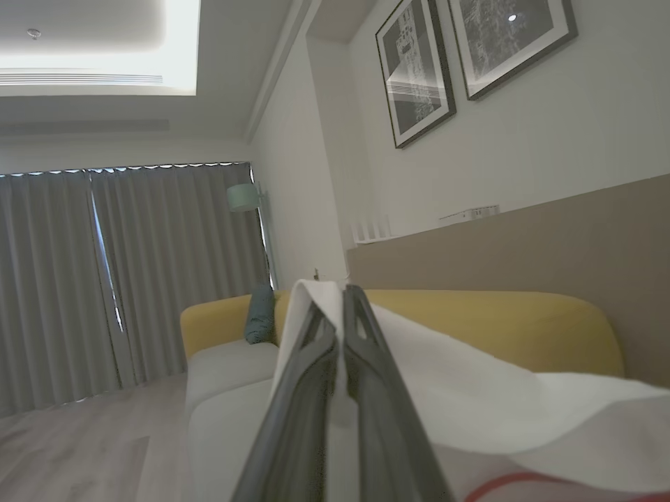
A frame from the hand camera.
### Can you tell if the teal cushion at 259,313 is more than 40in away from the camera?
yep

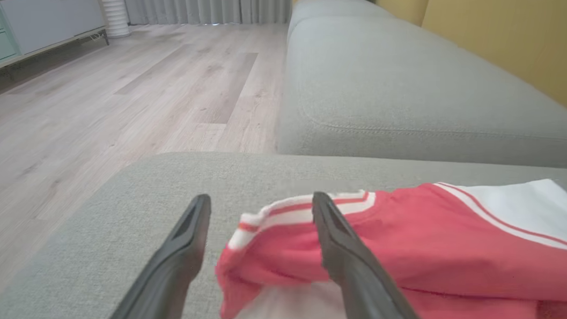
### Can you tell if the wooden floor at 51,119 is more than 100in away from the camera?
nope

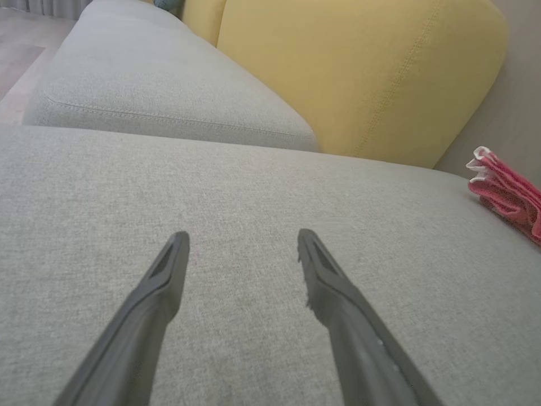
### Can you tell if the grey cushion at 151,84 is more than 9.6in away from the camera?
yep

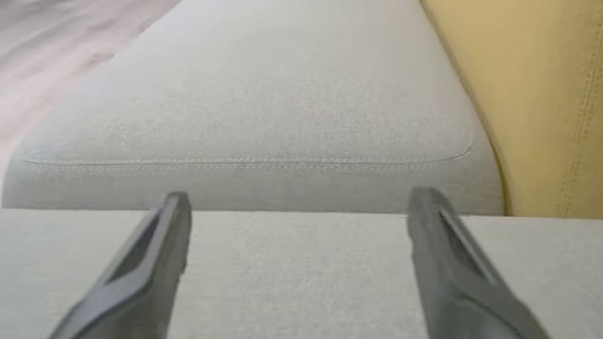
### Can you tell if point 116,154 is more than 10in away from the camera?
yep

